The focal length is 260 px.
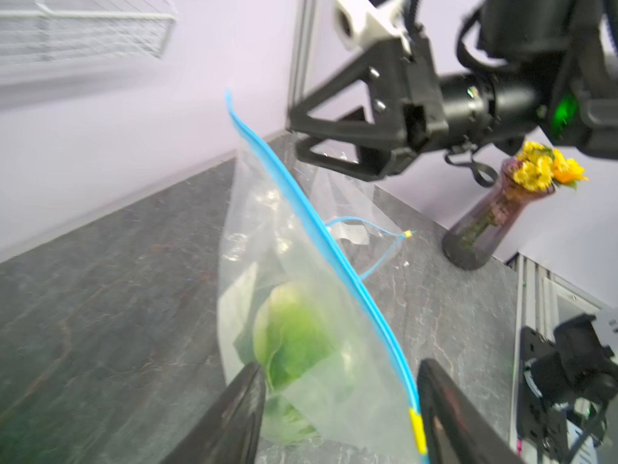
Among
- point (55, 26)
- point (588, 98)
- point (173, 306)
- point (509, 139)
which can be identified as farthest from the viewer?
point (173, 306)

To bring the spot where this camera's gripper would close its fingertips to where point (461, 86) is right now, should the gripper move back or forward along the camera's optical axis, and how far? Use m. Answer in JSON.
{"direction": "forward", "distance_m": 0.072}

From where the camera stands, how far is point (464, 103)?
0.547ft

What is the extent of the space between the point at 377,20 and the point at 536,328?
1.988ft

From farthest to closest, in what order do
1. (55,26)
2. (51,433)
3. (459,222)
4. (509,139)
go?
(459,222), (51,433), (55,26), (509,139)

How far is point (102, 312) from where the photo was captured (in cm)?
38.2

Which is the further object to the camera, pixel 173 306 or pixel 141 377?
pixel 173 306

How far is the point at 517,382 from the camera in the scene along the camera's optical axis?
15.86 inches

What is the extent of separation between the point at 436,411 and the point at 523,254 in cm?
75.6

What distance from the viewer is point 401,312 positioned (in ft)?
1.494

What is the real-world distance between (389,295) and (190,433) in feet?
1.476

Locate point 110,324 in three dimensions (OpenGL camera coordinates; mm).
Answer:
(-259, -114, -374)

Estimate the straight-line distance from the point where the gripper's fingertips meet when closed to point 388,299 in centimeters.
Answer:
40.4

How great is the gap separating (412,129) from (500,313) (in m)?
0.502

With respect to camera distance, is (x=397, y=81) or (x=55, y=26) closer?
(x=397, y=81)

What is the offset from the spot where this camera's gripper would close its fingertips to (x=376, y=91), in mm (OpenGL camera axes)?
(34, 135, -70)

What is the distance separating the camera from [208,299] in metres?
0.416

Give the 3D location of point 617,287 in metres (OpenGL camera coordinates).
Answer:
(0.720, -0.122, -0.533)

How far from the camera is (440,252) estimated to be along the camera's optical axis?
57.4 cm

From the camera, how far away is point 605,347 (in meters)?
0.290

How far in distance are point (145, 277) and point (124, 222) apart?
121mm

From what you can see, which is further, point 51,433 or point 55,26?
point 51,433

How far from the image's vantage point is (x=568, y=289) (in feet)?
1.868

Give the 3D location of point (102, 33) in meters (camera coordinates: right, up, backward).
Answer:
(-0.198, 0.181, -0.273)

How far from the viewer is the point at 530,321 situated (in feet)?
1.605

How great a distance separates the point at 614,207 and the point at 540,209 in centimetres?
12.3

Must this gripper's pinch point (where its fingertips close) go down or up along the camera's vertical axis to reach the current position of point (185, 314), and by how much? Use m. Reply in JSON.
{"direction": "down", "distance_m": 0.062}
